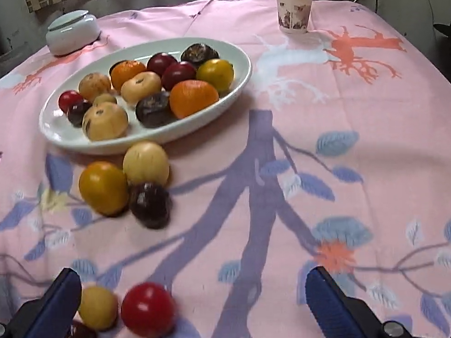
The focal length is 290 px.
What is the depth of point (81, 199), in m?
0.236
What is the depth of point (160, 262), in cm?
18.1
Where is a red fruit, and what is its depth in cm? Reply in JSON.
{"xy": [148, 305], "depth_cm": 13.8}
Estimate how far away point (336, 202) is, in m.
0.188
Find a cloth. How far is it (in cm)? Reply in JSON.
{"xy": [349, 159], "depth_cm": 21.0}
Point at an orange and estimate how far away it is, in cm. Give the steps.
Position in the image: (192, 95)
Opposite edges: (169, 106), (212, 85)
Size in pixels = √((212 - 169)² + (106 - 85)²) = 48 px
True size ≈ 4.3 cm
Distance from the camera = focal length · true size / size in pixels = 290 · 4.3 / 48 = 26.0 cm
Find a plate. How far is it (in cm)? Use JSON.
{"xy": [58, 122], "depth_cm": 30.8}
